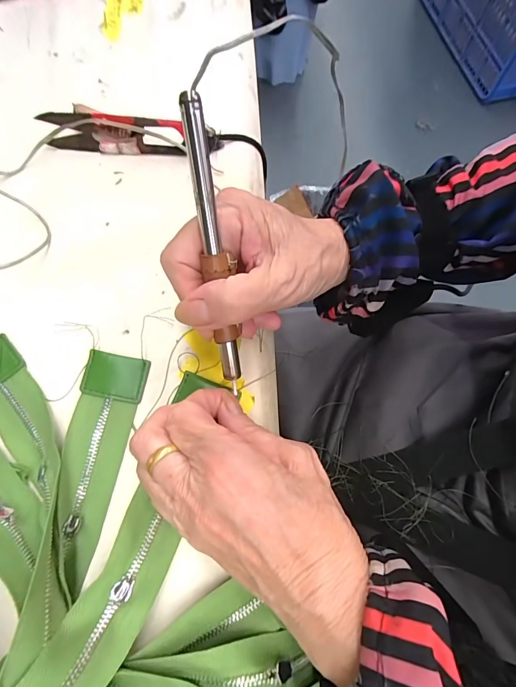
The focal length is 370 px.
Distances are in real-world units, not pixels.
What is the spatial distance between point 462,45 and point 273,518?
1.484m

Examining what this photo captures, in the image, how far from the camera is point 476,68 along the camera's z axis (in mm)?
1147

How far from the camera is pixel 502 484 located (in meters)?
0.260

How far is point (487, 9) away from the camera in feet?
3.654

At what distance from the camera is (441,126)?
1.139m

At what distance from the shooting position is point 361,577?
0.140 m

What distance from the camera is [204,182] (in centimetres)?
16.8

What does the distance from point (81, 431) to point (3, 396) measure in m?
0.054

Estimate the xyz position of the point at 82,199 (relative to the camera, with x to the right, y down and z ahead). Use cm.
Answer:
(-11.8, -9.5, 26.6)

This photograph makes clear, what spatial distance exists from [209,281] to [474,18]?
142.7 cm

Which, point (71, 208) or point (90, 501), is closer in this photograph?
point (90, 501)

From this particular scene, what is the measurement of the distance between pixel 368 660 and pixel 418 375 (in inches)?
8.88

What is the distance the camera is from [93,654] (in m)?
0.145

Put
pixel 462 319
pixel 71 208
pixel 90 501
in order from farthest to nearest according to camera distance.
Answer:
pixel 462 319, pixel 71 208, pixel 90 501

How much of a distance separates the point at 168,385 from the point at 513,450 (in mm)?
248

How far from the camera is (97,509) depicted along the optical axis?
0.194 meters

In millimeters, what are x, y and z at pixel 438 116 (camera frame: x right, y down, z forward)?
(509, -627, 1126)

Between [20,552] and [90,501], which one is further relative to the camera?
[90,501]

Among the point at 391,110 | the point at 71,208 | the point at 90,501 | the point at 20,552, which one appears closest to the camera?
the point at 20,552

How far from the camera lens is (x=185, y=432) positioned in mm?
162

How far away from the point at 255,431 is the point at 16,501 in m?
0.132

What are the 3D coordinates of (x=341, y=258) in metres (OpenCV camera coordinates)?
(0.045, -0.044, 0.207)

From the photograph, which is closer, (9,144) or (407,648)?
(407,648)
